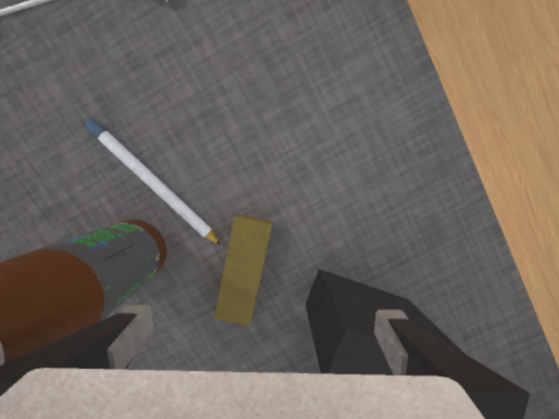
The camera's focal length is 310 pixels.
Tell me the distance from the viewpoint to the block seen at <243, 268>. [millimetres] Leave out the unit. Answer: 217
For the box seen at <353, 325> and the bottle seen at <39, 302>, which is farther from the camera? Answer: box
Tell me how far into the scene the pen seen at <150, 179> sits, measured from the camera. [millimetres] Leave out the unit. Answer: 214
